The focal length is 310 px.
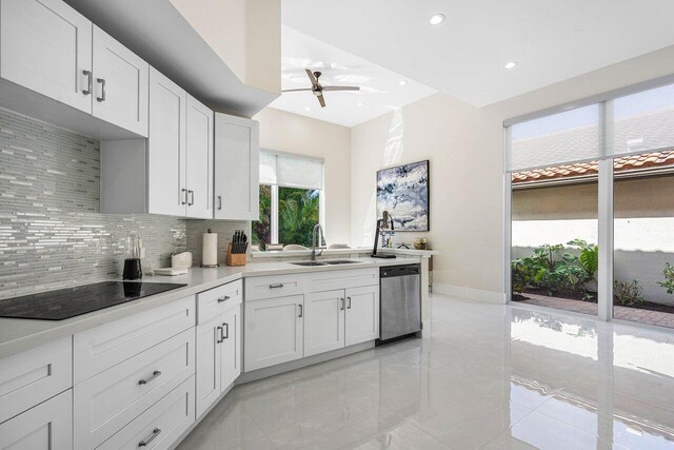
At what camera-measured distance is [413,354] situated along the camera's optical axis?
2949mm

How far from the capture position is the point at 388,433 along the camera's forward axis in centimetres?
180

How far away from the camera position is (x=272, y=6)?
2559 millimetres

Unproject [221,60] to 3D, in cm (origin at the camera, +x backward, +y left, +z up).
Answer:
(-208, 78, 111)

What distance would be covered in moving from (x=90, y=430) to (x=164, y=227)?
165 centimetres

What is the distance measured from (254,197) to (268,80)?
3.31ft

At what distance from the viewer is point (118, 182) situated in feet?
6.16

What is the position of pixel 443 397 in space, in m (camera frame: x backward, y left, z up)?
(-2.18, -0.76, -1.23)

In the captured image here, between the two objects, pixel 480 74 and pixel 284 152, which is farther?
pixel 284 152

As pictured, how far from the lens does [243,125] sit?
2764 millimetres

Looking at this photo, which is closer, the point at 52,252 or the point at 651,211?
the point at 52,252

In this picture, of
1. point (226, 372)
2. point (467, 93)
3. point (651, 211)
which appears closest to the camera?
point (226, 372)

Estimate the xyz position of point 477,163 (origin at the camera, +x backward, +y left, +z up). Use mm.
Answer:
(-5301, -2435, 1058)

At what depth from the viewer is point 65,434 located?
101 cm

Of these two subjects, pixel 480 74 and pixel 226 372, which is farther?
pixel 480 74

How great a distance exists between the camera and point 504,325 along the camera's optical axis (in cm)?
389

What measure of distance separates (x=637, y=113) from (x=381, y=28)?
3346 mm

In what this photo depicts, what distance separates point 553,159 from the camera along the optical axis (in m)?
4.48

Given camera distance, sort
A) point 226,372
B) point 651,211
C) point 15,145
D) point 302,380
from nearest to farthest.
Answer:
point 15,145, point 226,372, point 302,380, point 651,211

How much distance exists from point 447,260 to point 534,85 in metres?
3.08

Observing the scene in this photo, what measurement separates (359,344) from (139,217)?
2.18m

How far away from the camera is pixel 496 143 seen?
199 inches

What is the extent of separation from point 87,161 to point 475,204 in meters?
5.23
